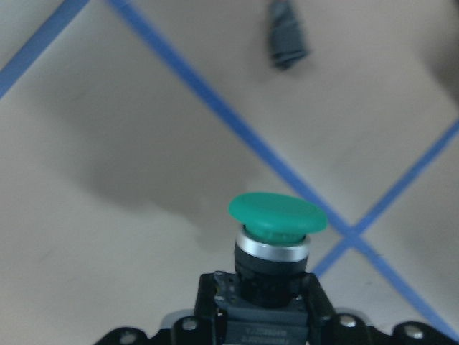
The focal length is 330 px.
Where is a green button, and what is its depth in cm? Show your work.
Position in the image: (277, 219)
Opposite edges: (229, 211), (325, 227)
Size in pixels = sqrt((325 - 229)**2 + (227 - 211)**2) = 97 px
Real size ~ 4.0 cm
Depth = focal length * real size / size in pixels = 330 * 4.0 / 97 = 13.6 cm
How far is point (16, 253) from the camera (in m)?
0.202
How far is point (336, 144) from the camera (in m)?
0.224
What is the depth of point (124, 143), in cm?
20.2
